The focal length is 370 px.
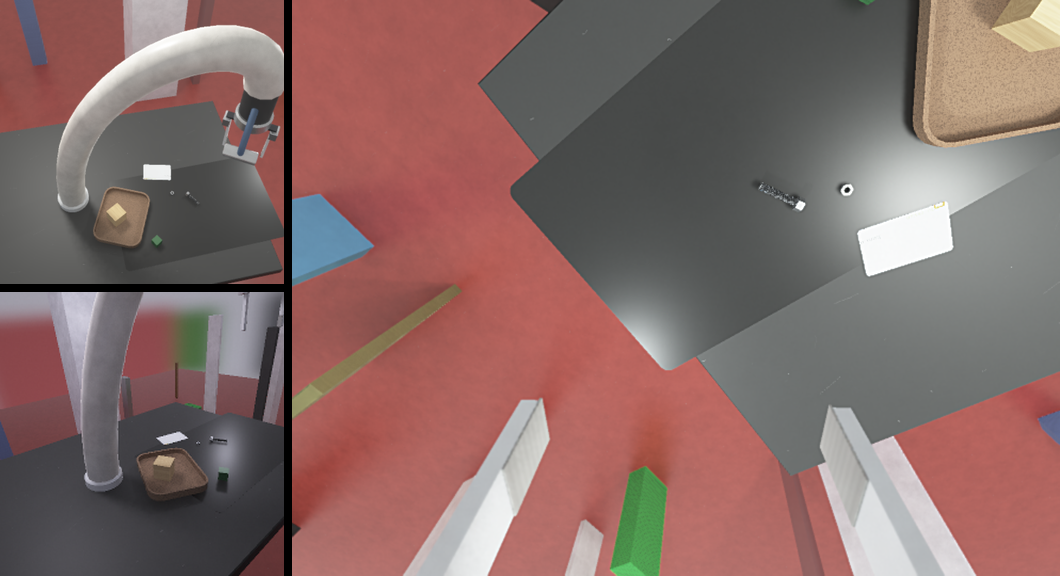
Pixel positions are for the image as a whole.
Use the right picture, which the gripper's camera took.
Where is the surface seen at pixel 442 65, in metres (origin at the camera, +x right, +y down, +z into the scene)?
(-0.728, -0.694, 1.161)

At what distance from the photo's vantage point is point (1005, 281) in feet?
1.306

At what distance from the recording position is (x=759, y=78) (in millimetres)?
334

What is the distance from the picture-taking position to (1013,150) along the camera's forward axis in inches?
13.58

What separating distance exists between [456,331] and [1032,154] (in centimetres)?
180.4

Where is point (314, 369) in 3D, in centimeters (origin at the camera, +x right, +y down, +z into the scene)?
(-168.2, 38.0, 173.3)

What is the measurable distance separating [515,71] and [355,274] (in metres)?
1.637

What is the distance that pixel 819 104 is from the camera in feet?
1.113

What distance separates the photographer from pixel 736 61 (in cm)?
33.0

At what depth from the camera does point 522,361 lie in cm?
163.2

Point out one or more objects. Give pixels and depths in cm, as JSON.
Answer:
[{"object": "tray", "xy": [978, 77], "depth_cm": 32.0}, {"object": "block", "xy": [1031, 24], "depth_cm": 27.5}, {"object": "bolt", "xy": [784, 196], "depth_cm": 36.6}, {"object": "card", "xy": [906, 239], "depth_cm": 38.5}, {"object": "nut", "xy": [849, 190], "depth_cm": 36.6}]

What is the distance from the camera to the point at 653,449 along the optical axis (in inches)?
71.12

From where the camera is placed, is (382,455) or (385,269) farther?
(382,455)

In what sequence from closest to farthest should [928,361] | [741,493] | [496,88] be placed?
[496,88] < [928,361] < [741,493]

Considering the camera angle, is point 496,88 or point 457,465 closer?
point 496,88

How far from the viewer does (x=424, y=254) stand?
1.443m

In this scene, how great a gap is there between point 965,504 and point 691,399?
147.9 cm

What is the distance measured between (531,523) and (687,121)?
2472 millimetres
